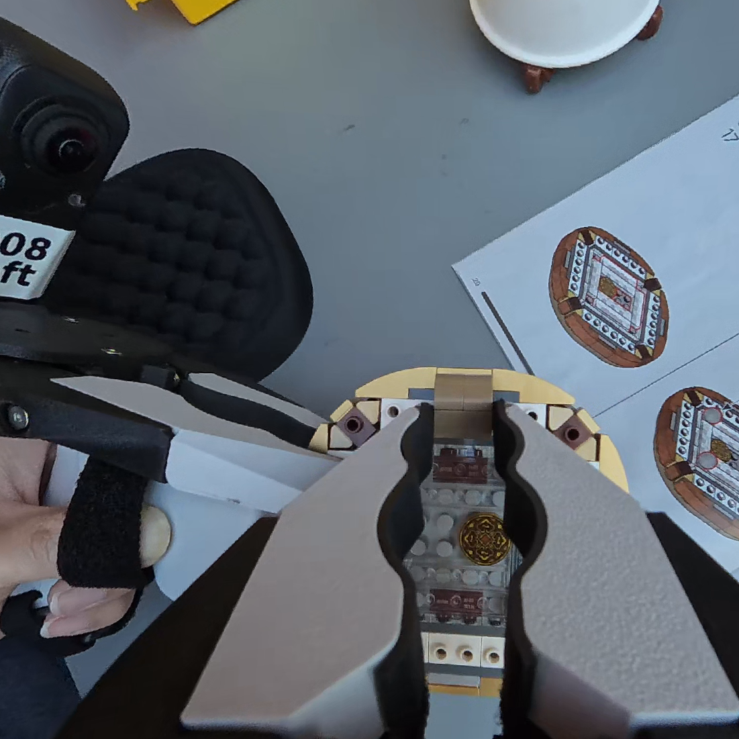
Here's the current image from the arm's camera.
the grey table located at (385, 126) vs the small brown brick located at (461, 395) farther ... The grey table
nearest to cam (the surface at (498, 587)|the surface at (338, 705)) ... The surface at (338, 705)
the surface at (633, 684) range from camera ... 57 millimetres
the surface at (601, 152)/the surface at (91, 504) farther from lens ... The surface at (601, 152)
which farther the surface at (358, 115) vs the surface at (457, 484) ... The surface at (358, 115)
